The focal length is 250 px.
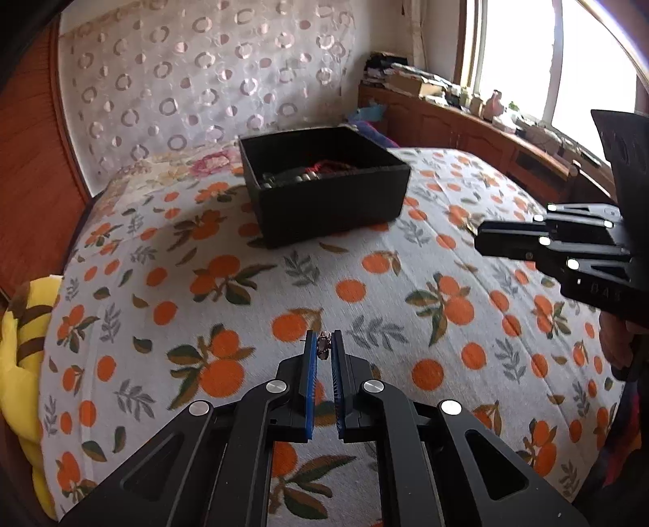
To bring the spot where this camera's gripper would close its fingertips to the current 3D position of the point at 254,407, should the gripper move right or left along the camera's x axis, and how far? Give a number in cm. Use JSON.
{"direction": "left", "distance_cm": 2.1}

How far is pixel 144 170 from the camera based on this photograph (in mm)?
894

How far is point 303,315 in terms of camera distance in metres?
0.157

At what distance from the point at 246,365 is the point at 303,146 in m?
0.232

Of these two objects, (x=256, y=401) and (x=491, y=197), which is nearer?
(x=256, y=401)

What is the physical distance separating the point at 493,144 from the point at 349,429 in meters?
1.490

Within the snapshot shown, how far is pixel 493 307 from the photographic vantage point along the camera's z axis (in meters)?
0.163

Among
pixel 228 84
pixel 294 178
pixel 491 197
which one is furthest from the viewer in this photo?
pixel 228 84

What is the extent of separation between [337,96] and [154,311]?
2235 mm

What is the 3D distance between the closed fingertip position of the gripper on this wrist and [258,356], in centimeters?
4.1

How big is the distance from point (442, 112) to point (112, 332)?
1746 millimetres

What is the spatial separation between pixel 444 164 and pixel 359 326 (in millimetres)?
326

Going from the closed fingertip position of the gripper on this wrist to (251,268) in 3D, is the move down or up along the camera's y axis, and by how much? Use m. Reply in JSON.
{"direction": "up", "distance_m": 0.041}

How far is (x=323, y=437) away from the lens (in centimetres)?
10.9

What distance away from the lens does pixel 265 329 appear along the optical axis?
150 millimetres

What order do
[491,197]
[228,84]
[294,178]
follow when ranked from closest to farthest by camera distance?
[294,178] → [491,197] → [228,84]

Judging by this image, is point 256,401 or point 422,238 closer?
point 256,401

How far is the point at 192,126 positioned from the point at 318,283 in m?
2.012

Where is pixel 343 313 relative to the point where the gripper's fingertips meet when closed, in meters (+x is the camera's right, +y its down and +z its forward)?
(0.013, -0.011, 0.029)

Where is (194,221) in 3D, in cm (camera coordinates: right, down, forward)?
(-13.1, -5.5, 22.2)

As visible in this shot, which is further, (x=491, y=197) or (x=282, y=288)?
(x=491, y=197)

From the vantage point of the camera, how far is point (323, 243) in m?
0.202

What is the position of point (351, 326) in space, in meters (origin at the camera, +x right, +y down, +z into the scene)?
(0.017, 0.031, 0.153)

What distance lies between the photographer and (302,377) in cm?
8.4

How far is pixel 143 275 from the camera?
175 mm

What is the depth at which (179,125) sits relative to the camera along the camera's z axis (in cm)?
141.2

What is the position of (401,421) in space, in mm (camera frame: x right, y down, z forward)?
(22, 42, 60)
